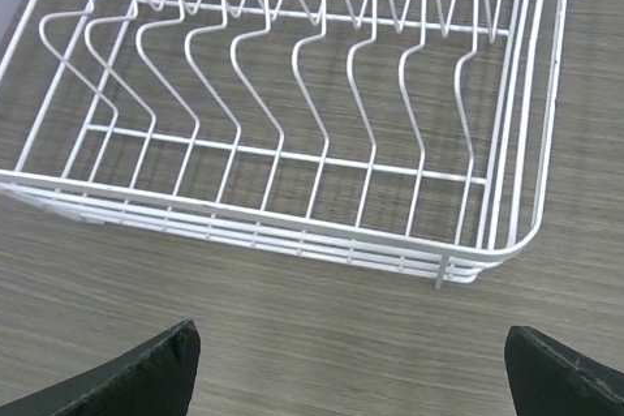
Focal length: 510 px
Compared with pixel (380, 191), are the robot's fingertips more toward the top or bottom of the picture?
The robot's fingertips are nearer the bottom of the picture than pixel (380, 191).
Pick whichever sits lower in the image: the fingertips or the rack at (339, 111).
The fingertips are lower in the image.
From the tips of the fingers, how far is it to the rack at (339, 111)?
I estimate 24.0 centimetres.
